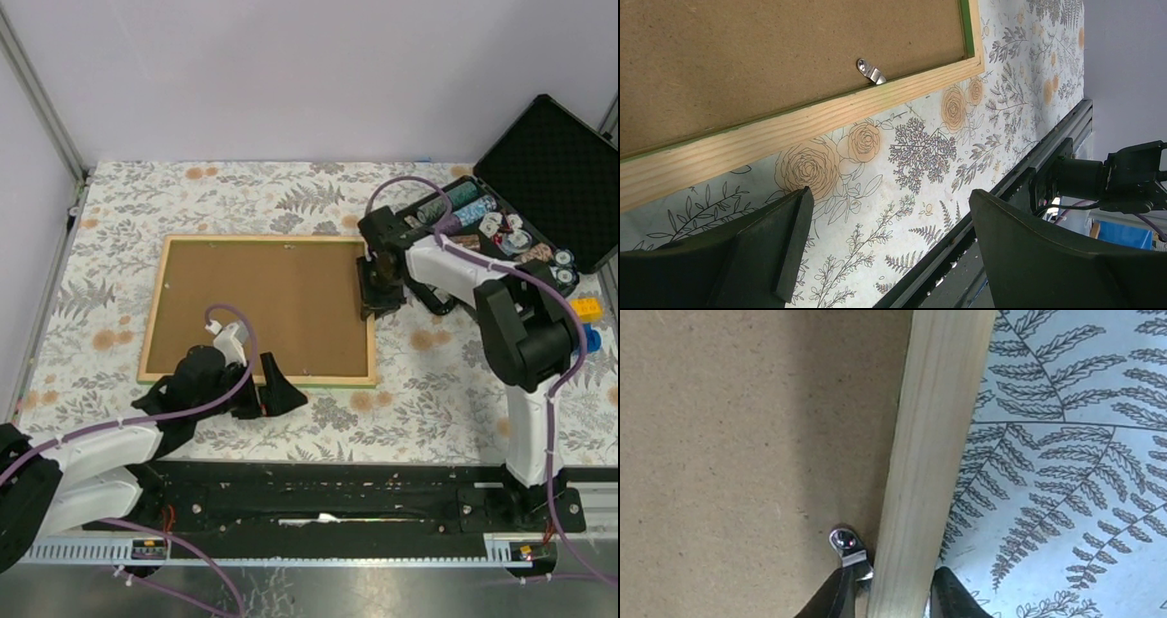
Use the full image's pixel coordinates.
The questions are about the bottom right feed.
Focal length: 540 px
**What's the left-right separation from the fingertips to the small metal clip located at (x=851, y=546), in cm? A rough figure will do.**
left: 1

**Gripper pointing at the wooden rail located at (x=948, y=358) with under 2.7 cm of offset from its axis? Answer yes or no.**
no

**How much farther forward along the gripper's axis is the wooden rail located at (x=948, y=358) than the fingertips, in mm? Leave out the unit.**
14

